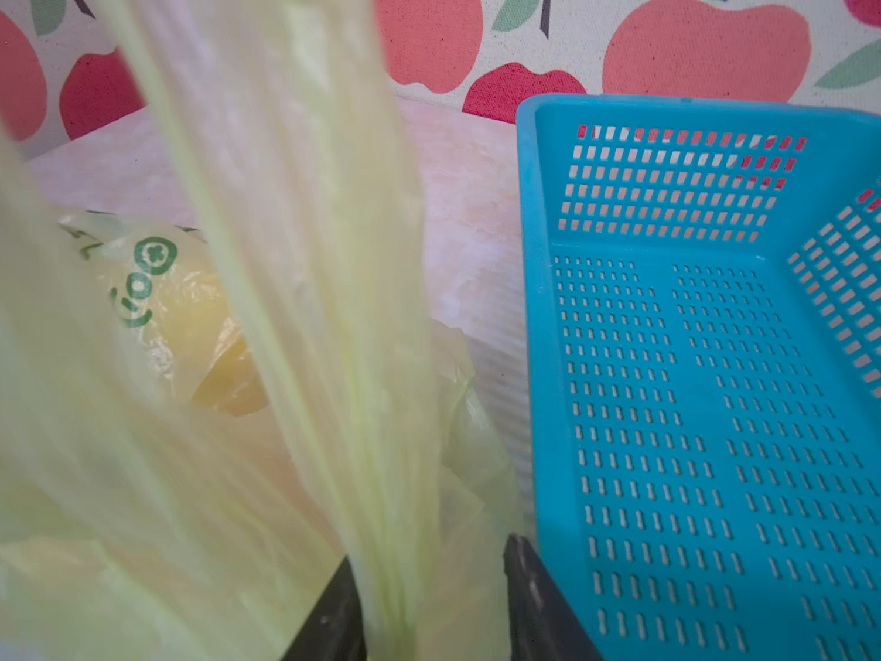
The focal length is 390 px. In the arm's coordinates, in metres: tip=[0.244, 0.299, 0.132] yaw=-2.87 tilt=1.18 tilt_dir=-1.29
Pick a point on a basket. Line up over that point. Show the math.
Basket: pixel (758, 250)
Where the gripper would land: (437, 635)
Error right in the image ≈ 0.273 m
Error up in the image ≈ 0.254 m
Image right, in the arm's axes = (cos(yaw), sin(yaw)) = (cos(-2.87), sin(-2.87)) = (-0.963, -0.268)
Image up, in the arm's axes = (-sin(yaw), cos(yaw)) = (0.268, -0.963)
Move = error right · image right + error up · image up = 0.273 · (-0.963, -0.268) + 0.254 · (0.268, -0.963) = (-0.195, -0.318) m
Goal = tip + move = (0.244, 0.299) + (-0.195, -0.318) = (0.049, -0.019) m
Distance to move = √((-0.195)² + (-0.318)²) = 0.373 m
Already lined up (within 0.02 m)? 0.373 ≥ 0.02, so no
